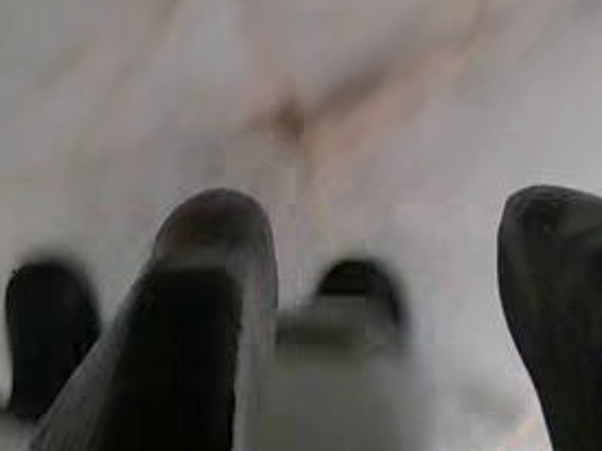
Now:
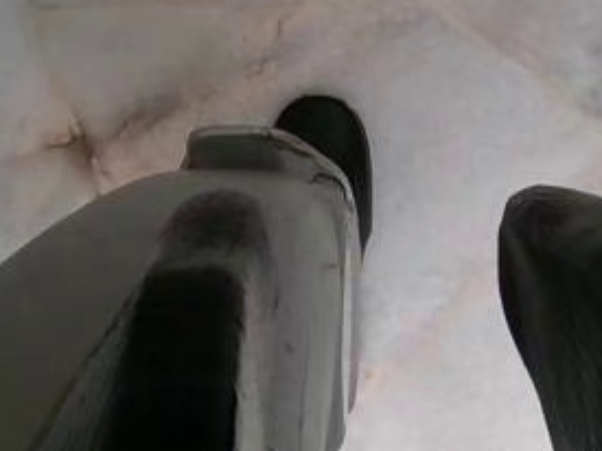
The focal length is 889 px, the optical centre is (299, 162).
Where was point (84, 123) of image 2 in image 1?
[293, 98]
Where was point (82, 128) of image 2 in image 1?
[291, 103]
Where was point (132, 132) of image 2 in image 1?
[342, 106]
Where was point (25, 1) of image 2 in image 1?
out of view
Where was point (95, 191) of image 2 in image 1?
[307, 160]
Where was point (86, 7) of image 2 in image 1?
out of view
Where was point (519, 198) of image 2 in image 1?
on the gripper
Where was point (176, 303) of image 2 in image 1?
on the gripper
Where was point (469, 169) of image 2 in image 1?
out of view
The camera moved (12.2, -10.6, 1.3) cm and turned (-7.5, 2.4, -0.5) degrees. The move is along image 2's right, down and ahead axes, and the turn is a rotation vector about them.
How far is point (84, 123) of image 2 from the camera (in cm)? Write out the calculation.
In image 1: (293, 98)
Lens distortion: small
Corrected for the turn = (293, 98) rotated by (7.5, -2.4, 0.5) degrees = (256, -21)
Shift in x = 256 − 84 = 172 px
Pixels from centre = 256 − 299 = -43 px
Depth = (focal length × move right − pixels from centre × move ahead) / shift = (889 × 12.2 − (-43) × 1.3) / 172 = (10845.8 − (-55.9)) / 172 = 10901.7 / 172 = 63.4 cm
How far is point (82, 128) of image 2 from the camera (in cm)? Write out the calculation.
In image 1: (291, 103)
Lens distortion: small
Corrected for the turn = (291, 103) rotated by (7.5, -2.4, 0.5) degrees = (254, -16)
Shift in x = 254 − 82 = 172 px
Pixels from centre = 254 − 299 = -45 px
Depth = (focal length × move right − pixels from centre × move ahead) / shift = (889 × 12.2 − (-45) × 1.3) / 172 = (10845.8 − (-58.5)) / 172 = 10904.3 / 172 = 63.4 cm
